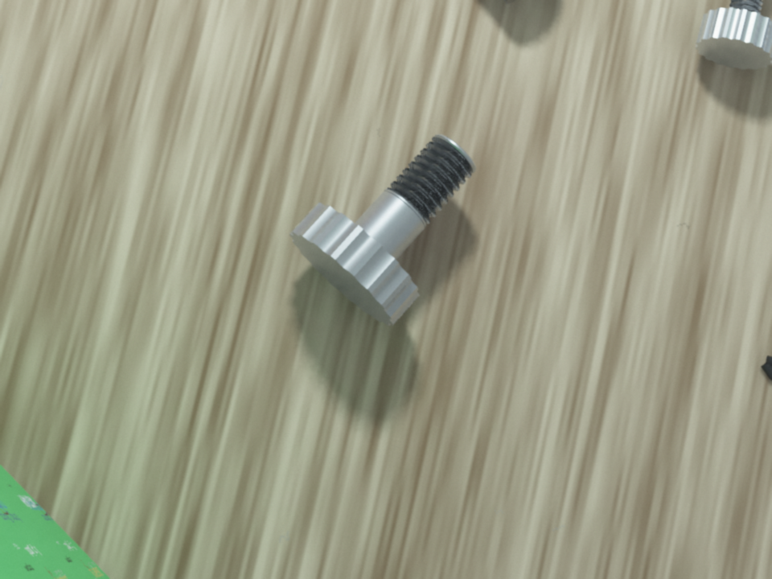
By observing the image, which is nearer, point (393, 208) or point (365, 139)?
point (393, 208)

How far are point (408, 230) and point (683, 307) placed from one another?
0.365 feet

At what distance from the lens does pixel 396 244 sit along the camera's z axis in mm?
510

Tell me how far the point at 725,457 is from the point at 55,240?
0.255 meters

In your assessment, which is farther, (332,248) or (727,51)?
(727,51)

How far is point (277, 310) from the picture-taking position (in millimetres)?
534

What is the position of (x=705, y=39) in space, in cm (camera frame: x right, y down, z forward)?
(11.7, -9.2, 54.3)

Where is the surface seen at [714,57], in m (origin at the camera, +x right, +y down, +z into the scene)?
(0.124, -0.087, 0.557)

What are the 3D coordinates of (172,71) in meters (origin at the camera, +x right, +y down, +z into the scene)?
(-0.079, -0.080, 0.545)

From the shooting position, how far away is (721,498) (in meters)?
0.537

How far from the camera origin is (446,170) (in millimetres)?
515

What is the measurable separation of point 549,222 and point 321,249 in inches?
3.88

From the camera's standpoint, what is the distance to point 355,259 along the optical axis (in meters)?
0.492

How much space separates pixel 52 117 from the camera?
0.538 m

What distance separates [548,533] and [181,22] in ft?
0.754

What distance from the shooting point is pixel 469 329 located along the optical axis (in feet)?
1.768

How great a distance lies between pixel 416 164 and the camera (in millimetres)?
517

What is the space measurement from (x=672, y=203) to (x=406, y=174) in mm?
106

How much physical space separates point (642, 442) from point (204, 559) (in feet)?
0.533

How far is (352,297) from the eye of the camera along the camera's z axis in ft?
1.725
